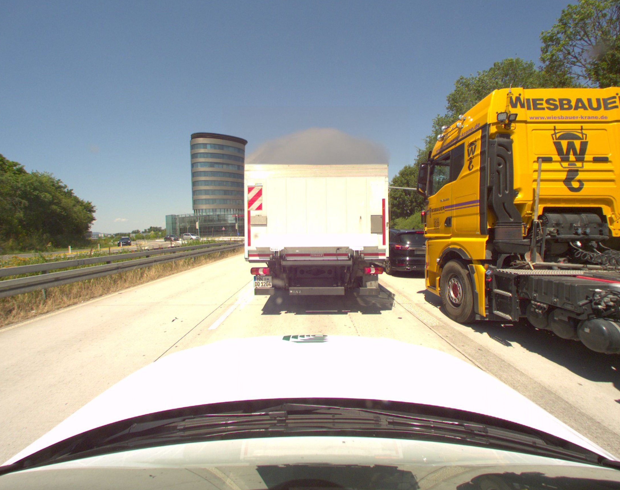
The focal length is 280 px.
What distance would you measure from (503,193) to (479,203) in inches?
13.5

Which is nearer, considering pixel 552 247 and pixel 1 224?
pixel 552 247

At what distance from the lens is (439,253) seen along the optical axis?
5.35 meters

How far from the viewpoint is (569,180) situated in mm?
4061

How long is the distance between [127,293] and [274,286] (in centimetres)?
447

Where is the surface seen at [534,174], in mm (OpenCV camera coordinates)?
(3147, -987, 3943)

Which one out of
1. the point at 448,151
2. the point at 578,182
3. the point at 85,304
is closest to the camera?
the point at 578,182

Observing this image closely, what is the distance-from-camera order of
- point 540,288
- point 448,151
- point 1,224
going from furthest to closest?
point 1,224
point 448,151
point 540,288

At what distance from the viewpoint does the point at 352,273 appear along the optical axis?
6140mm

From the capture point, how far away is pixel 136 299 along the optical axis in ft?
21.1

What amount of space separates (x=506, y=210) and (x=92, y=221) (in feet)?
245

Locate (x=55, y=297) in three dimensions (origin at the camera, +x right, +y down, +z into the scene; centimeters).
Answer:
(-584, 119, 618)

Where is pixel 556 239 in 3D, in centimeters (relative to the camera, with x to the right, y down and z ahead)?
(361, -9, 418)

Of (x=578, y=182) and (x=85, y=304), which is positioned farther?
(x=85, y=304)

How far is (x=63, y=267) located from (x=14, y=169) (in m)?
33.7

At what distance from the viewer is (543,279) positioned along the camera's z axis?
3.29 metres

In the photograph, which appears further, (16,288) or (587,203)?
(16,288)

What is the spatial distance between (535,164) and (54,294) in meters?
9.70

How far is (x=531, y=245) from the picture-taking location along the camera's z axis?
396 cm

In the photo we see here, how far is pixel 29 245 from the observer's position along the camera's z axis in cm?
2553

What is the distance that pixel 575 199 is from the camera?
411cm

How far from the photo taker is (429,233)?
579 cm

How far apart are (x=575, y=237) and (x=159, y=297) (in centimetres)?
793
